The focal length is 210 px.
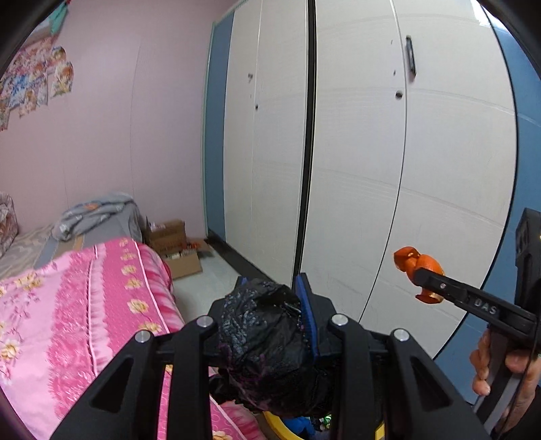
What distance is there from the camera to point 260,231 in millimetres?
1168

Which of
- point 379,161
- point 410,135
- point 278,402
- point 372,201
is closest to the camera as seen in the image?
point 278,402

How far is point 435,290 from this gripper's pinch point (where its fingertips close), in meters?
0.172

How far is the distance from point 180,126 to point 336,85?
4.249 ft

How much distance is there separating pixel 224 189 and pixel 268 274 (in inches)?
26.34

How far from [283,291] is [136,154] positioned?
1.672 meters

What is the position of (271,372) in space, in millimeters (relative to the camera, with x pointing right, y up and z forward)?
(0, -54, 66)

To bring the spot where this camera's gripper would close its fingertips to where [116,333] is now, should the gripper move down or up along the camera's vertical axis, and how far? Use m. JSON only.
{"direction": "down", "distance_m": 0.172}

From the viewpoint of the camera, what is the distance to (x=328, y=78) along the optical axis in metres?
0.603

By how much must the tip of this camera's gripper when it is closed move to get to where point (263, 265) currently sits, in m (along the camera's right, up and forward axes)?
(-0.044, -0.176, 1.098)

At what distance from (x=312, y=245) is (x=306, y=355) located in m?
0.822

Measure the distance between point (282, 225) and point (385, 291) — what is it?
0.564 meters

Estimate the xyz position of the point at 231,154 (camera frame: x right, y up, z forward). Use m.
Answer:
(-0.252, 0.486, 1.248)

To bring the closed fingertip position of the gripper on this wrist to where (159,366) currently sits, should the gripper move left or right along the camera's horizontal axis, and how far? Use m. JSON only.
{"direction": "left", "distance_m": 0.045}

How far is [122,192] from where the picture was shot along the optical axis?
129.0 centimetres

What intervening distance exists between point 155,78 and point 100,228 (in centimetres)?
120.5

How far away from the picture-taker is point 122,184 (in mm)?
1272

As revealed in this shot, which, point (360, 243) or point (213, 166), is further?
point (213, 166)

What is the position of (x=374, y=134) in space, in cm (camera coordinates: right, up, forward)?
(33.1, 30.3, 55.0)

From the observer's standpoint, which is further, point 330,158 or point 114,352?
point 330,158

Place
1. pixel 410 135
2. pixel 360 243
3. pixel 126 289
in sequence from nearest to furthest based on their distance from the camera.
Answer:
pixel 126 289
pixel 410 135
pixel 360 243

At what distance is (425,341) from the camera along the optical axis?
50.1cm

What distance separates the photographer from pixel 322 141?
72.0cm

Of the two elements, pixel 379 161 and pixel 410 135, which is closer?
pixel 410 135

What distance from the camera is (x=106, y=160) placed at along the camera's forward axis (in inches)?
44.16

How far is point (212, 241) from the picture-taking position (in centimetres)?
182.8

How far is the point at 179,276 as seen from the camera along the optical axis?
1397 mm
